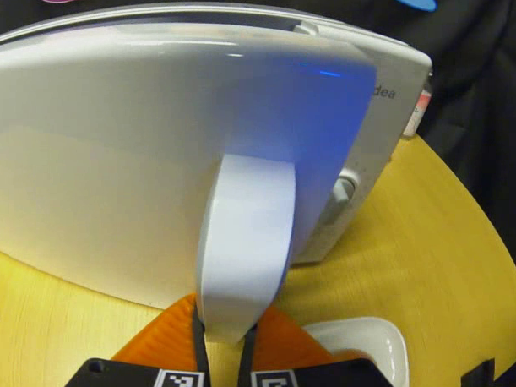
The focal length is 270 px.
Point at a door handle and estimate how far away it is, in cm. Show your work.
Pixel: (247, 248)
Edges: (199, 243), (288, 256)
Size in pixels = √((288 − 199)² + (256 − 243)²) = 90 px
Physical size ≈ 2.7 cm
Distance = focal length × physical size / size in pixels = 270 × 2.7 / 90 = 8.1 cm
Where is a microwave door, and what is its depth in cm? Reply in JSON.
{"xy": [125, 129], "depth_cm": 9.1}
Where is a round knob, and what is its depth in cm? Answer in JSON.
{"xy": [344, 191], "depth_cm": 15.8}
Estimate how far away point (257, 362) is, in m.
0.080
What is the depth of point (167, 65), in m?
0.072
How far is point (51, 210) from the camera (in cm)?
13.2
